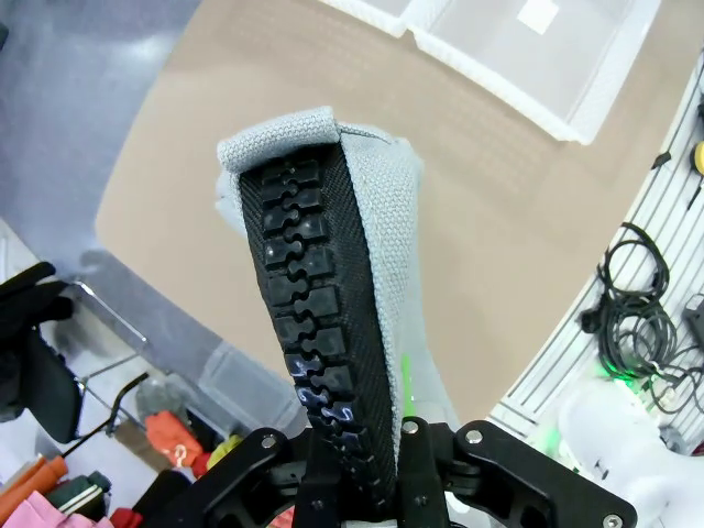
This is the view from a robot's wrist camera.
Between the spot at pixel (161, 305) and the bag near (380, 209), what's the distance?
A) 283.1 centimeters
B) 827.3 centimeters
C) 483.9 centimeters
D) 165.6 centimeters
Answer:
D) 165.6 centimeters
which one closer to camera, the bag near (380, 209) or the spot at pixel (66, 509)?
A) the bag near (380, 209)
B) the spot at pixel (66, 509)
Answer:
A) the bag near (380, 209)
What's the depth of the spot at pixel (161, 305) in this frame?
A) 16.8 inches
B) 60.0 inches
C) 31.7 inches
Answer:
B) 60.0 inches
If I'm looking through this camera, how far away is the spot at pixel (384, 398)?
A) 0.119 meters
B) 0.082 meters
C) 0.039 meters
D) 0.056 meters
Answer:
B) 0.082 meters
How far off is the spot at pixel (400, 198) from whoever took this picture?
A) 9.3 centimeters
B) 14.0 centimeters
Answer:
A) 9.3 centimeters
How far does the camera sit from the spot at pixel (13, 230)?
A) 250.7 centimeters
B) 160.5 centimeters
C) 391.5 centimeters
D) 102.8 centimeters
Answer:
B) 160.5 centimeters
